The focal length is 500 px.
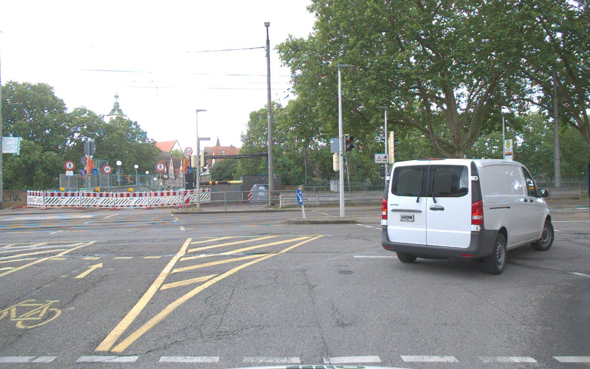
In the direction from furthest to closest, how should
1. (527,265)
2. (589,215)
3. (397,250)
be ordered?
(589,215), (527,265), (397,250)

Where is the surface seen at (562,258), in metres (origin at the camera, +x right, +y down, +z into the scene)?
(5.39, 1.50, 10.17)

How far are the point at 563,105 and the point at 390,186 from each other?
34.2 metres

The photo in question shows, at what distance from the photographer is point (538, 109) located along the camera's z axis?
43277 mm

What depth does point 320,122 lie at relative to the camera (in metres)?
34.3

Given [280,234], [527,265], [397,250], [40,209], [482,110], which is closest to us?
[397,250]

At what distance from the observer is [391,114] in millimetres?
35687

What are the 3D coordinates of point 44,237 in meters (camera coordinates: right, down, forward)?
(-7.54, 1.57, 14.66)

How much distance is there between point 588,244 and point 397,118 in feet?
93.7

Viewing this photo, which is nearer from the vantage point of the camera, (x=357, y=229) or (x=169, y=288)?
(x=169, y=288)

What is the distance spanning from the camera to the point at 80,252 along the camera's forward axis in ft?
35.8

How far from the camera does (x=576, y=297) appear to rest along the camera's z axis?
6928mm

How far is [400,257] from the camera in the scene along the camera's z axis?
911 cm

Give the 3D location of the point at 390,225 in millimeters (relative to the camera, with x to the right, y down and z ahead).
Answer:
(1548, 722, 8478)

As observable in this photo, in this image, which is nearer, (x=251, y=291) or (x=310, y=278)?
(x=251, y=291)

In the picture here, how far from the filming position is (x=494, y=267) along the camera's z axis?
8.06 meters

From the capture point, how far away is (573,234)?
521 inches

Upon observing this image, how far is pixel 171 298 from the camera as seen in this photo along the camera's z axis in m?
6.53

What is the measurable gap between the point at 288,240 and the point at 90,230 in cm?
766

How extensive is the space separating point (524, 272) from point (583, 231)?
261 inches

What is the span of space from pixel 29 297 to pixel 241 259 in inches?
155

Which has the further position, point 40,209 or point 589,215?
point 40,209

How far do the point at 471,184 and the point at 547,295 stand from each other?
1.85m
